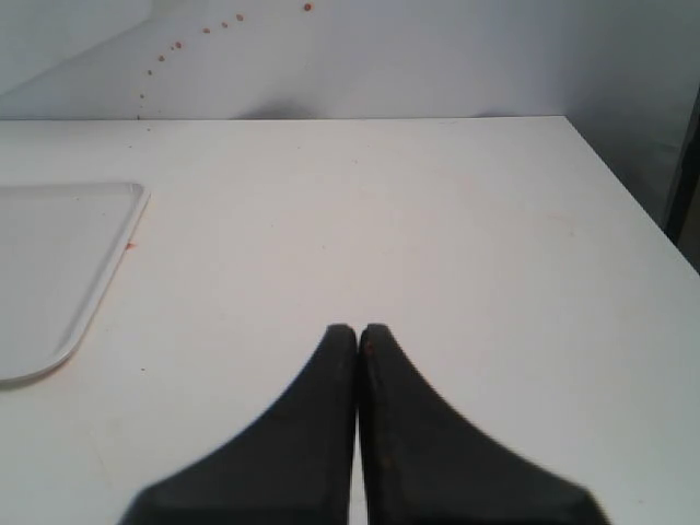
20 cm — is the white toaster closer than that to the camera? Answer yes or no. I don't see any white toaster in this image.
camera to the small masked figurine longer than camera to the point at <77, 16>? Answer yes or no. There isn't a small masked figurine in this view.
